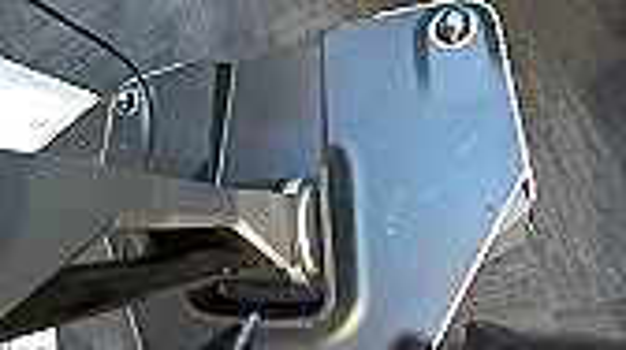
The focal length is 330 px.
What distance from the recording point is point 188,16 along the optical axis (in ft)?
2.837

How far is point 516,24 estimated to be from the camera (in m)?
0.604

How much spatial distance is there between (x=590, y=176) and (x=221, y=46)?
80.9cm

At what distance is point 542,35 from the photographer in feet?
1.928

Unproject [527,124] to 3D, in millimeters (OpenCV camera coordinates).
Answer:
(392, -94, 570)

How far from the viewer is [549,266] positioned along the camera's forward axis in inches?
20.51

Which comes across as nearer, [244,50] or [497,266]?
[497,266]

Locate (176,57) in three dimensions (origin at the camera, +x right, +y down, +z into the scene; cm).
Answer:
(-33.9, -32.1, 86.5)

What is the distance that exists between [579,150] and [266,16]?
69.7 centimetres

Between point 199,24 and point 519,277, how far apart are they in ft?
2.971

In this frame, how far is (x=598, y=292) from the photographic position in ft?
1.649

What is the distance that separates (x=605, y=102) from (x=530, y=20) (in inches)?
7.64

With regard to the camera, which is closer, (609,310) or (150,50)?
(609,310)

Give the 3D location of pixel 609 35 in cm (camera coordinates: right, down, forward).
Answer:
(52.7, -24.7, 55.8)

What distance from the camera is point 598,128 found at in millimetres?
538

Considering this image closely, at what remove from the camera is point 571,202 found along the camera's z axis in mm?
527

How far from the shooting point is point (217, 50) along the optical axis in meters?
0.826

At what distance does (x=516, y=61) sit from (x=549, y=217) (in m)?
0.286

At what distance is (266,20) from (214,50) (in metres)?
0.155

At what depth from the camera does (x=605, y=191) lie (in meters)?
0.518

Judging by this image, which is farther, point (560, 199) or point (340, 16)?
point (340, 16)
